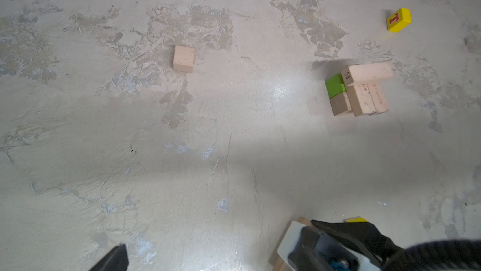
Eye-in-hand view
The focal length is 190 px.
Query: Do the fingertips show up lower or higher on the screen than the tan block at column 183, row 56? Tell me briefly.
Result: In the 2D image, the fingertips appear lower than the tan block at column 183, row 56.
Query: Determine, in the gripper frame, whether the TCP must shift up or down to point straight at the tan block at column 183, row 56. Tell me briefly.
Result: It's up.
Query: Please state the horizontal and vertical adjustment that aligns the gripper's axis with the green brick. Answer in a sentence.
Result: Aligning the claw with the green brick in the gripper frame takes 20.7 cm right and 0.4 cm up.
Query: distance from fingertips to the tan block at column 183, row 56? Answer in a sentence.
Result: Distance from the claw tips to the tan block at column 183, row 56 is estimated at 24.9 cm.
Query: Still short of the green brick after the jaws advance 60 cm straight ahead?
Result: no
